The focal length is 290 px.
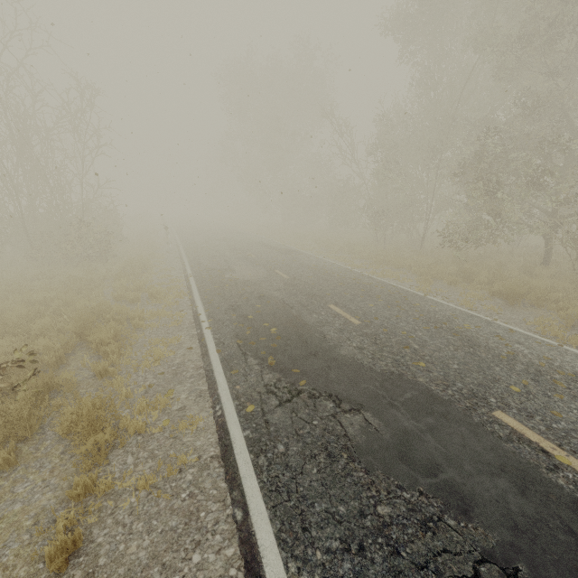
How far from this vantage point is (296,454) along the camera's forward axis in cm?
371

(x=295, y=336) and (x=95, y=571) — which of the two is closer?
(x=95, y=571)

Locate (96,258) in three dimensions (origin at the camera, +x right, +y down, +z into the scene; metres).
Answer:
(-10.37, -1.63, 15.54)

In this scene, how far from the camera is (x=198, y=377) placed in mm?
5625

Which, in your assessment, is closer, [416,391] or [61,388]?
[416,391]

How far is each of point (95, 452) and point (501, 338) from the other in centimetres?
799

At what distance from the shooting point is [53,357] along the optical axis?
239 inches

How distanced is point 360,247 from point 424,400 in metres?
13.9

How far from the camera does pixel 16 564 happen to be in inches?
110

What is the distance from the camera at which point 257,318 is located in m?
7.95

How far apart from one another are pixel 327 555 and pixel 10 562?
307cm

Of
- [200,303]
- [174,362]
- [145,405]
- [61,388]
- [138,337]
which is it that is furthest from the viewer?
[200,303]

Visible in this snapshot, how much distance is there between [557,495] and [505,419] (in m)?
1.13

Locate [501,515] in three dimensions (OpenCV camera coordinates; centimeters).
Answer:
(214, 228, 291)

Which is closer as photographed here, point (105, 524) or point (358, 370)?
point (105, 524)

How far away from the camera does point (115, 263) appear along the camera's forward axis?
1577cm

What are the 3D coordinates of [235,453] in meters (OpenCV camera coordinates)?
(-0.71, 2.17, 3.80)

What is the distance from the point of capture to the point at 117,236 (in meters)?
21.2

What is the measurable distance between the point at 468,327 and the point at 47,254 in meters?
20.7

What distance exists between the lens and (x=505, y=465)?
11.3 ft

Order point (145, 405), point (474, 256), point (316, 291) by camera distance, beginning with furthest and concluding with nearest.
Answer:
point (474, 256), point (316, 291), point (145, 405)

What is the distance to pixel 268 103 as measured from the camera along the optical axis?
29.5m
